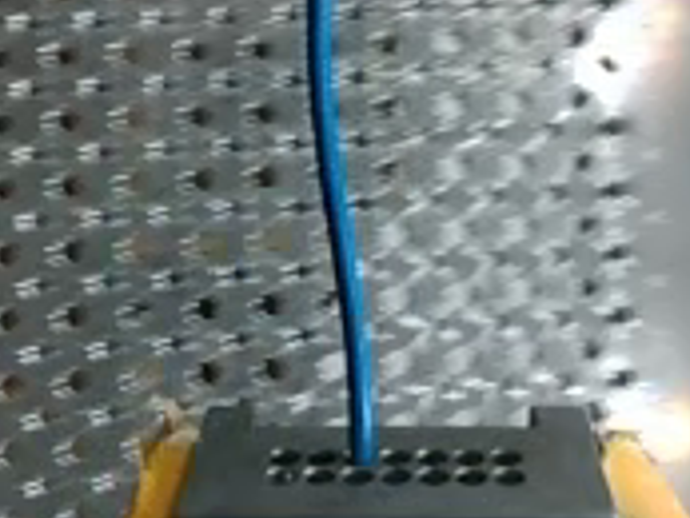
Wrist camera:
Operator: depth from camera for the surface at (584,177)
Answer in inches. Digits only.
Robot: 14.9
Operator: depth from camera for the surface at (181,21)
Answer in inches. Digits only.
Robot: 14.8
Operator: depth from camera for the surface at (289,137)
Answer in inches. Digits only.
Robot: 14.8
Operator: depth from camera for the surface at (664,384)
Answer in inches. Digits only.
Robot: 14.8
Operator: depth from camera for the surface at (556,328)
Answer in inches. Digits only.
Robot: 14.7
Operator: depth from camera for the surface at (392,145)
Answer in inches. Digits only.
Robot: 14.8
